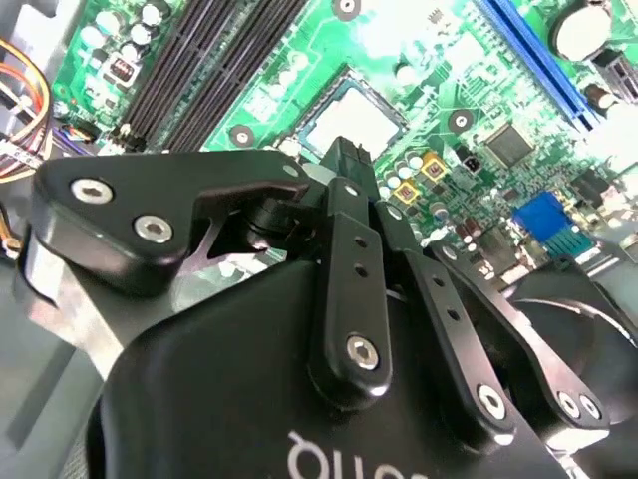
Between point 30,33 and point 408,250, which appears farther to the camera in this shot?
point 30,33

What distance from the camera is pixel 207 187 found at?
0.092 m

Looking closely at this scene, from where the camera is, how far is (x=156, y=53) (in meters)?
0.168

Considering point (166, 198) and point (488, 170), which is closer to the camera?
point (166, 198)

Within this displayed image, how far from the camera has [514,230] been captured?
22.5 cm

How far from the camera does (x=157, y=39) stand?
0.165 metres

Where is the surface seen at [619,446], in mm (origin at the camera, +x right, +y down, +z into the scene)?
(101, 70, 131)

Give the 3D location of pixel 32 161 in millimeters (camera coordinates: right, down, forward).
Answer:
(-117, -32, 161)

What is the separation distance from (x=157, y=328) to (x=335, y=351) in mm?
29

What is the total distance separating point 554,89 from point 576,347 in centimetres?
11.0

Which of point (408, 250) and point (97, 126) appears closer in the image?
point (408, 250)

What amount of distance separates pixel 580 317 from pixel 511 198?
7.6cm

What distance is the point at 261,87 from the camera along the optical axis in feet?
0.585

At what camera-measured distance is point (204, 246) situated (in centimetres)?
10.2

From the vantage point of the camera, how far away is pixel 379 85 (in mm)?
178

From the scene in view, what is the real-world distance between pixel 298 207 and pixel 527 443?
7.7 cm

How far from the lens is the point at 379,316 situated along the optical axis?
0.255ft

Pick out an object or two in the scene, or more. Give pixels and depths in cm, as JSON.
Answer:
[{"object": "cpu", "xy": [360, 118], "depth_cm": 18.1}]
